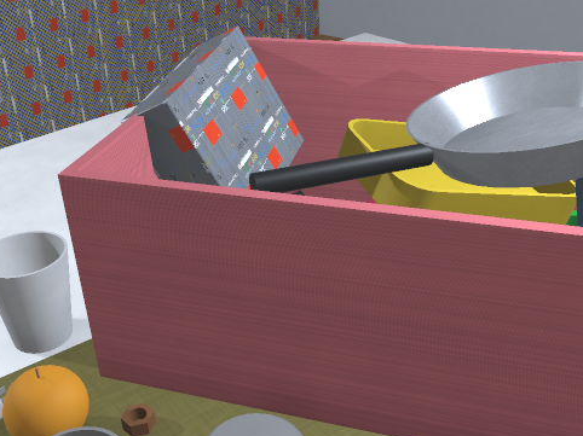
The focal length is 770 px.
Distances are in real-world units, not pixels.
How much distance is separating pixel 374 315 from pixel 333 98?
41.3 centimetres

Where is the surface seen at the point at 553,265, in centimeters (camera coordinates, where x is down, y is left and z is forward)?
(3.3, -18.2, 53.6)

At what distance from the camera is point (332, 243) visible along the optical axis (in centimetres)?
58.4

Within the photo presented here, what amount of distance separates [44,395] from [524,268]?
39.6 centimetres

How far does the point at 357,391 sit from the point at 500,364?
125 mm

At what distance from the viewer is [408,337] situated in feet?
1.987

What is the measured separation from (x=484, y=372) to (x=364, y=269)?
124mm

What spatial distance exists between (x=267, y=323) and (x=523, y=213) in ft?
0.943

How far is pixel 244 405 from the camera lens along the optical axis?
70.1cm

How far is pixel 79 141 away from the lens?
1248mm

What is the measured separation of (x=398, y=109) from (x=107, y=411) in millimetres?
488

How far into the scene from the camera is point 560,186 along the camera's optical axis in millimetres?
821

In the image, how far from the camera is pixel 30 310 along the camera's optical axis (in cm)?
74.7

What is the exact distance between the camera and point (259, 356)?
26.22 inches

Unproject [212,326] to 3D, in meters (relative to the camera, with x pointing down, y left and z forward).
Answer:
(0.095, 0.069, 0.666)

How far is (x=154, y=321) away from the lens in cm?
68.5

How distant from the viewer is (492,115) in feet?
2.761

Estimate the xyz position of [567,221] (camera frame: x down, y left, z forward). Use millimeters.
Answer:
(4, -295, 825)
